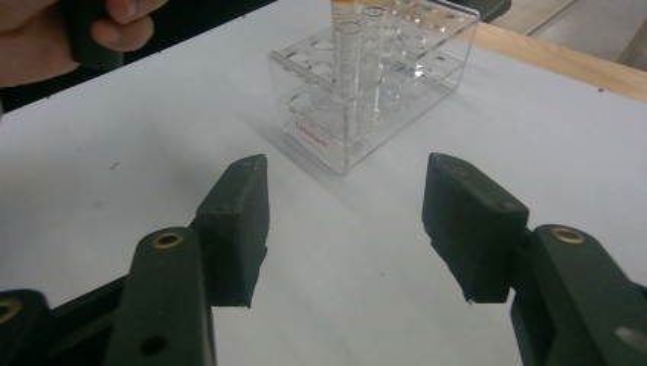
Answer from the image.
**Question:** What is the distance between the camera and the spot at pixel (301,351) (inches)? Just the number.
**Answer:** 7

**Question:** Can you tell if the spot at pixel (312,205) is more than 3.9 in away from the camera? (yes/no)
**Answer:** Yes

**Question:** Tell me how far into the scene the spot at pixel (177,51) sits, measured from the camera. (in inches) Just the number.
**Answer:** 16

